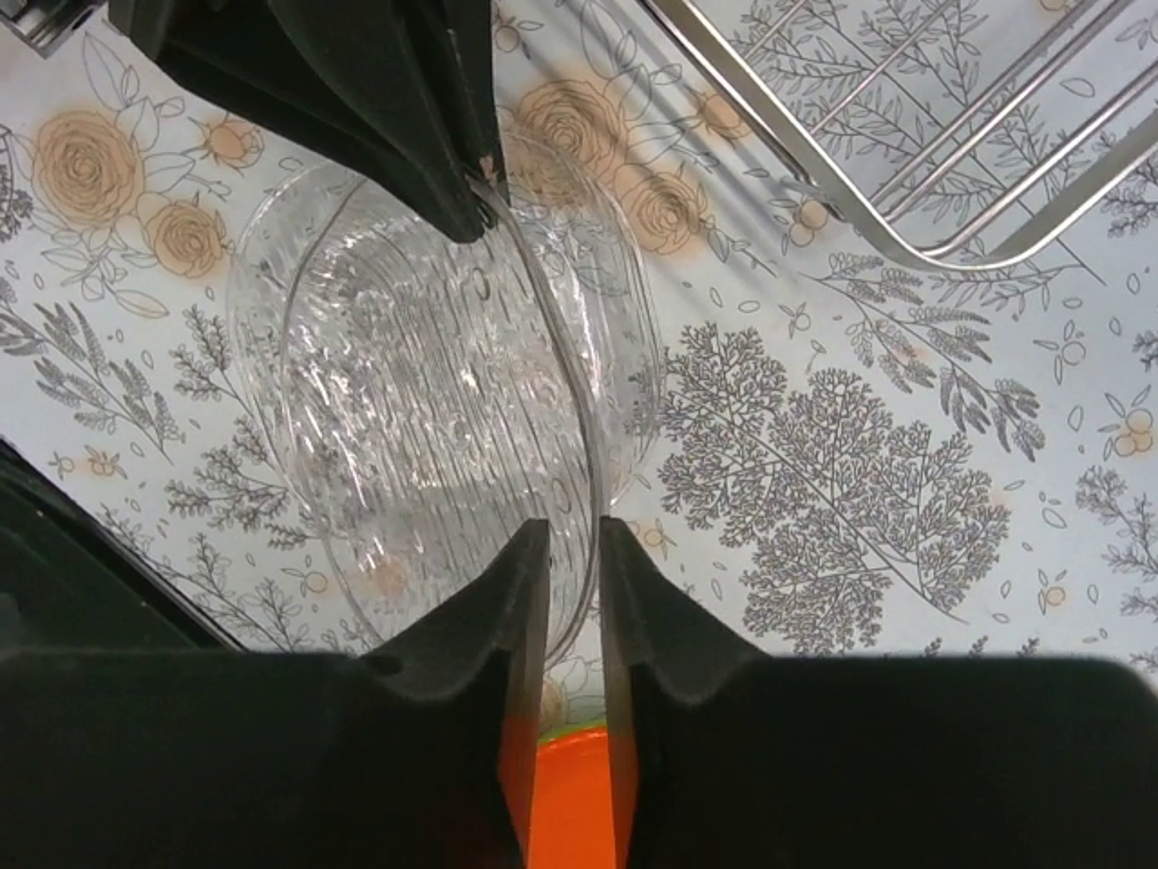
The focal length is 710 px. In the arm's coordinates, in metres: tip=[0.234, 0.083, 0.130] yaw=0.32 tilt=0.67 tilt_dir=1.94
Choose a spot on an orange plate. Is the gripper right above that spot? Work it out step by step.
Orange plate: at (572, 837)
Spot straight below the gripper: (590, 428)
Gap right in the image ≈ -0.007 m
Gap up in the image ≈ -0.175 m
Image right, in the arm's axes = (cos(yaw), sin(yaw)) = (cos(0.32), sin(0.32)) = (0.949, 0.315)
Image up, in the arm's axes = (-sin(yaw), cos(yaw)) = (-0.315, 0.949)
Move = gap right × image right + gap up × image up = -0.007 × (0.949, 0.315) + (-0.175) × (-0.315, 0.949) = (0.048, -0.168) m
Goal = tip + move = (0.234, 0.083) + (0.048, -0.168) = (0.282, -0.085) m
Distance to move = √(0.048² + (-0.168)²) = 0.175 m
Lined up (within 0.02 m)? 0.175 ≥ 0.02, so no
